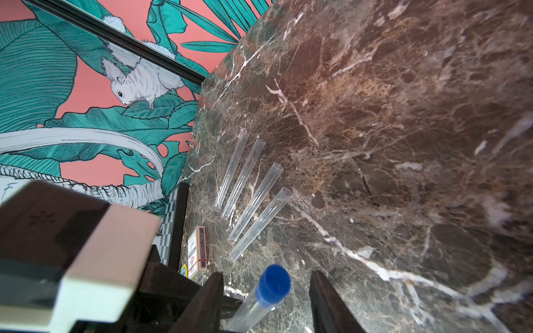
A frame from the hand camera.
Determine the left-right offset of the tube @ (259, 143) from the fingertips. 8 mm left.
tcp to the tube @ (259, 143) along the approach axis, how far 204 mm.
